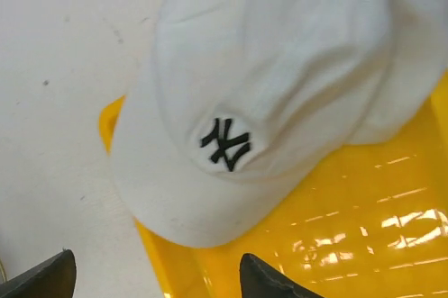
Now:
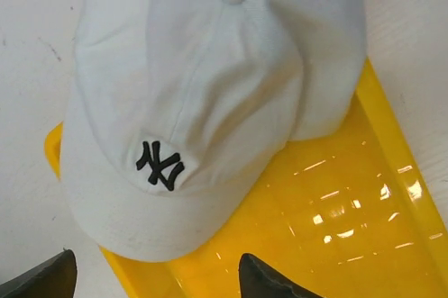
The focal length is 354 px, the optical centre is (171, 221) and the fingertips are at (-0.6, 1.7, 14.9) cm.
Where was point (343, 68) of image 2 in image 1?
[424, 72]
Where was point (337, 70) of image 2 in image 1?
[418, 73]
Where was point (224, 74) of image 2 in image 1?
[322, 55]
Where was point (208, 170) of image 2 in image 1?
[270, 157]
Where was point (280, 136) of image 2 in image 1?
[341, 135]
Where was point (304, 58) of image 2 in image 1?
[391, 54]
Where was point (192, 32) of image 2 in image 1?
[299, 11]
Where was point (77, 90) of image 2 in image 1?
[151, 64]
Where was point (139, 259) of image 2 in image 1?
[175, 242]
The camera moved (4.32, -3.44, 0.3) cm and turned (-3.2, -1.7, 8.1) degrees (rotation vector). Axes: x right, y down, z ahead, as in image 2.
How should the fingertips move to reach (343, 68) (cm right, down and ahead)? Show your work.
In image 1: (424, 72)
Lens distortion: small
Corrected for the turn = (424, 72) rotated by (3.2, 1.7, -8.1) degrees = (421, 8)
Parallax in x = 421 - 343 = 78 px
Pixels from centre = 421 - 171 = 250 px
Depth = (focal length * move right - pixels from centre * move ahead) / parallax = (354 * 4.32 - 250 * 0.3) / 78 = (1529.28 - 75) / 78 = 1454.28 / 78 = 18.6 cm
Right of the camera: about 9.2 cm
Down from the camera: about -8.2 cm
From the fingertips = (right, down, depth) - fingertips = (9.2, -8.2, 18.6) - (-0.6, 1.7, 14.9) = (9.8, -9.9, 3.7) cm
Between the fingers? no
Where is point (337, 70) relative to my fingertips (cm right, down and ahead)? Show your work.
In image 1: (418, 73)
Lens distortion: small
Corrected for the turn = (418, 73) rotated by (3.2, 1.7, -8.1) degrees = (415, 10)
Parallax in x = 415 - 337 = 78 px
Pixels from centre = 415 - 171 = 244 px
Depth = (focal length * move right - pixels from centre * move ahead) / parallax = (354 * 4.32 - 244 * 0.3) / 78 = (1529.28 - 73.2) / 78 = 1456.08 / 78 = 18.7 cm
Right of the camera: about 8.9 cm
Down from the camera: about -8.1 cm
From the fingertips = (right, down, depth) - fingertips = (8.9, -8.1, 18.7) - (-0.6, 1.7, 14.9) = (9.5, -9.8, 3.8) cm
Between the fingers? no
